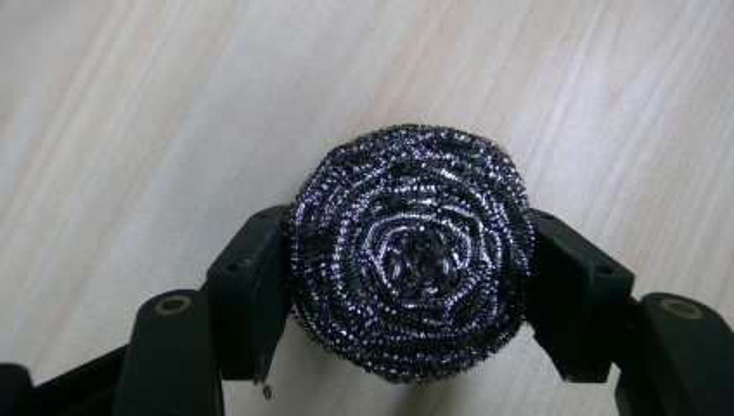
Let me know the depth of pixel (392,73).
4.8 inches
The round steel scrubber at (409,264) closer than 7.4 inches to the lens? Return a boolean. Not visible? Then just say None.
True
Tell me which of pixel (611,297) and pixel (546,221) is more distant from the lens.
Pixel (546,221)
